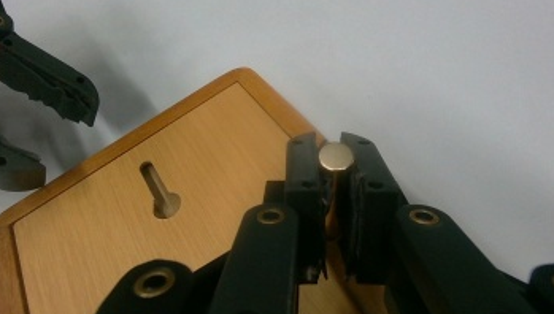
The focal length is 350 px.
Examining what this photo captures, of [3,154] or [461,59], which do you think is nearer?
[3,154]

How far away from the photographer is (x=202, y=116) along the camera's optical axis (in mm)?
143

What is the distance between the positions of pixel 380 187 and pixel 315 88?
103 millimetres

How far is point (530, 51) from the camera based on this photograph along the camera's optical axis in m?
0.154

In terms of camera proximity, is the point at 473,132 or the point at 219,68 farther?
the point at 219,68

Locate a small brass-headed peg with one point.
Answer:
(335, 156)

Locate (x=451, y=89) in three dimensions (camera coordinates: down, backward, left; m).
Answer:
(-0.031, -0.152, -0.079)

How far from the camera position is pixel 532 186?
0.122 meters

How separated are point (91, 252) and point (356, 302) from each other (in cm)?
7.5

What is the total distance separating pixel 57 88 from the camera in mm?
140

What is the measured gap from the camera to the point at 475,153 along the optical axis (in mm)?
133

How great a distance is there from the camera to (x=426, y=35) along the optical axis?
0.173 m

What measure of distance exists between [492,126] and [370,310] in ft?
0.335

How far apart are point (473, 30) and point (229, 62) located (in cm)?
12.9

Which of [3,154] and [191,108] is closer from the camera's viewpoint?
[3,154]

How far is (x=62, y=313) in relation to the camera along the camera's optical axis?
93mm

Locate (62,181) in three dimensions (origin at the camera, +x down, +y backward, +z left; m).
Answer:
(0.010, -0.138, 0.083)

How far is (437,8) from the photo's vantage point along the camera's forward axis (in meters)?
0.183
